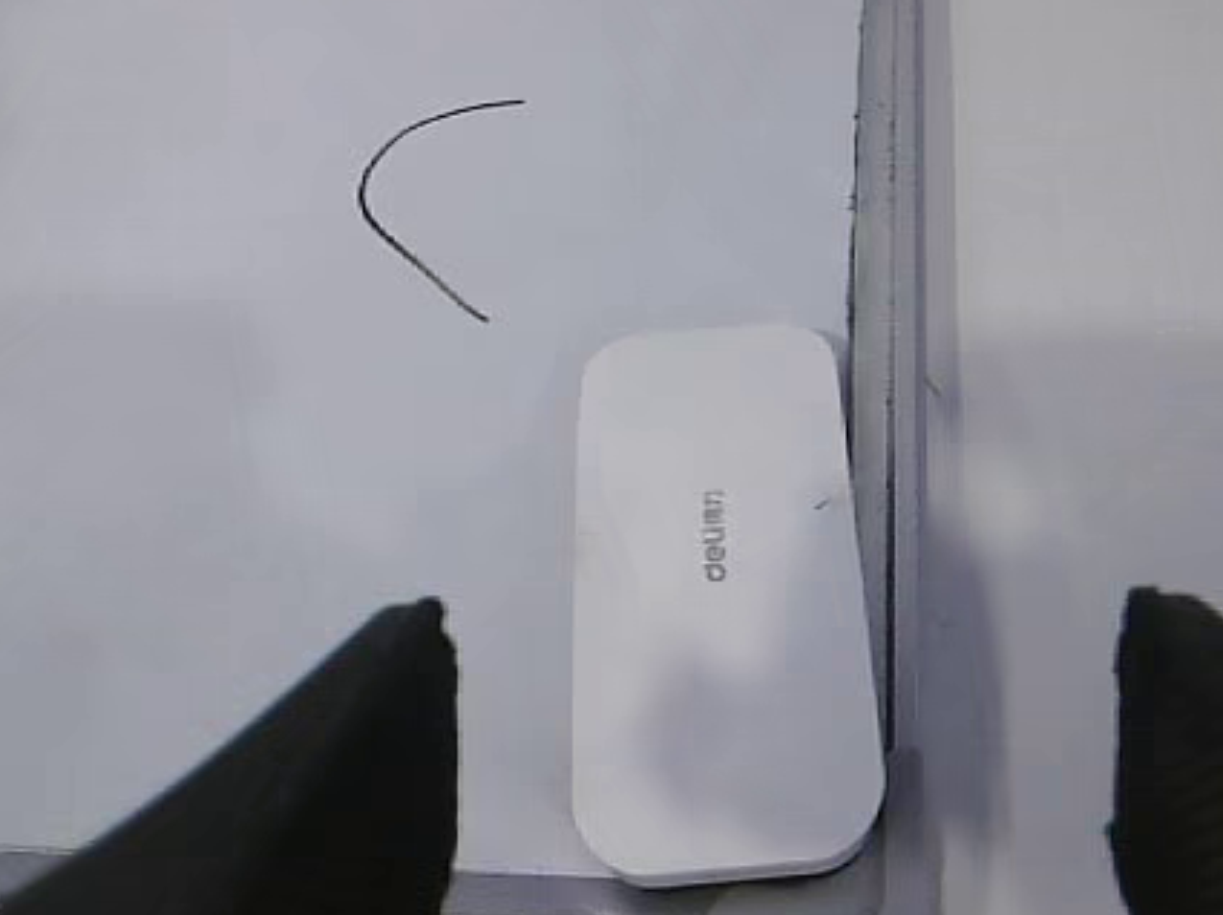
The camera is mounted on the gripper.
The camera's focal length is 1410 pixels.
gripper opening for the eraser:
62 millimeters
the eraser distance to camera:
301 millimeters
